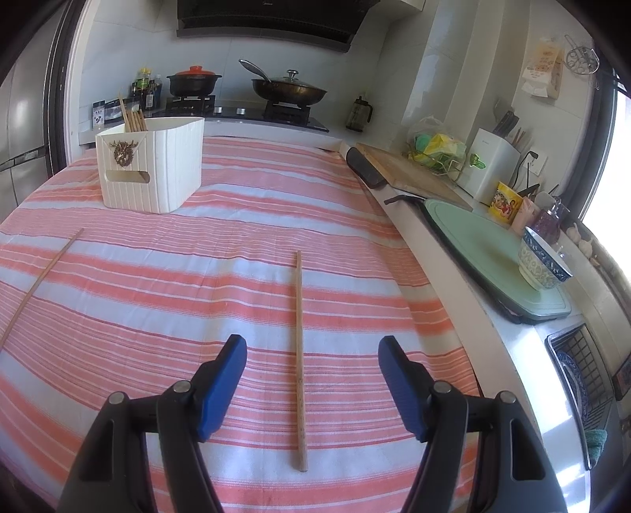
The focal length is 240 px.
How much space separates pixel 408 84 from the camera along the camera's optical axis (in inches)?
26.44

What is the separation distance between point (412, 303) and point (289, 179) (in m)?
0.331

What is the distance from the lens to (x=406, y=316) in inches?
9.92

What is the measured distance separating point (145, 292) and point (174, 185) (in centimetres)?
16.8

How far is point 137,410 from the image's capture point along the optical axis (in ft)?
0.193

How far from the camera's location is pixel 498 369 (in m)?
0.166

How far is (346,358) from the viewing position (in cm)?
20.3

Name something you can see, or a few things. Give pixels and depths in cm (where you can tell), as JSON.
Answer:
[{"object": "knife block", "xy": [493, 162], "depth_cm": 54.9}, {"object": "bowl", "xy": [542, 268]}, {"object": "wok", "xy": [290, 93], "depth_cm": 72.5}, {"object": "black pot", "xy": [193, 83], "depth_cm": 66.2}, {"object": "green cutting board", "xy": [485, 253], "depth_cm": 27.8}]

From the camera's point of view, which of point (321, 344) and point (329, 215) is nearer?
point (321, 344)

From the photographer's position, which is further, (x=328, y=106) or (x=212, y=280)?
(x=328, y=106)

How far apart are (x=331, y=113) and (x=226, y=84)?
0.589 m

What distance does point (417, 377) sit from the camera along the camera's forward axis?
0.079 metres

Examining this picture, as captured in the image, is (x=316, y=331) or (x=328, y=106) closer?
(x=316, y=331)

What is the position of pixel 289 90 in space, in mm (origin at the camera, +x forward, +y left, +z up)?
(716, 80, 680)

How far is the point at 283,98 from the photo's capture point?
2.467 feet

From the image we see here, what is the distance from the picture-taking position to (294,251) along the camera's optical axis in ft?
0.966

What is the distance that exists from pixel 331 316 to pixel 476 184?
74.3 centimetres

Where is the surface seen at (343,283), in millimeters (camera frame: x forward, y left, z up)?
(273, -36, -12)
